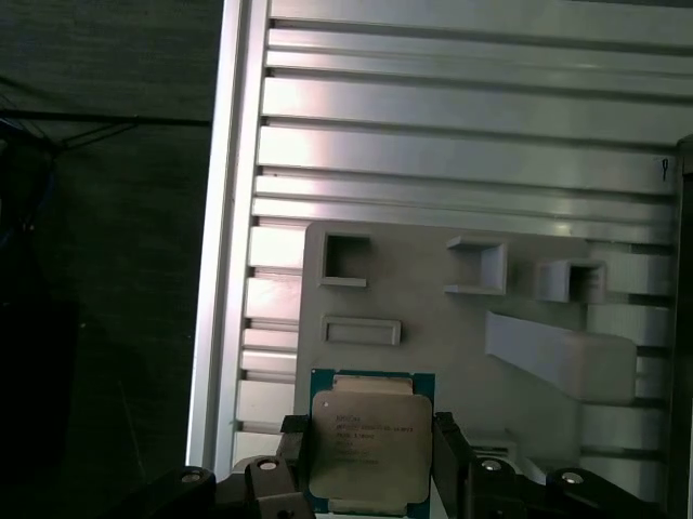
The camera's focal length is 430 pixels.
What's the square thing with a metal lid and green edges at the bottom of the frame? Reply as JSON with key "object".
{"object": "CPU"}
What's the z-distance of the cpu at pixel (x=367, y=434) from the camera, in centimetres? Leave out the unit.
15.0
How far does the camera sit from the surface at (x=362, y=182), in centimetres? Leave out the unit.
33.8
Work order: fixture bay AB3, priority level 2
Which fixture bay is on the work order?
The work order lists fixture bay AB3.
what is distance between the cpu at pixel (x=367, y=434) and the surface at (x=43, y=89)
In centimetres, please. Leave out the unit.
148.1
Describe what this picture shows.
A black gripper holds a computer processor over a grey plate with several raised holders, on a grooved metal table beside a dark floor.
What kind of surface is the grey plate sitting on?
It's sitting on a silver, ribbed metal surface with long parallel grooves.
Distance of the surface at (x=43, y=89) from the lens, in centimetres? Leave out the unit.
121.3
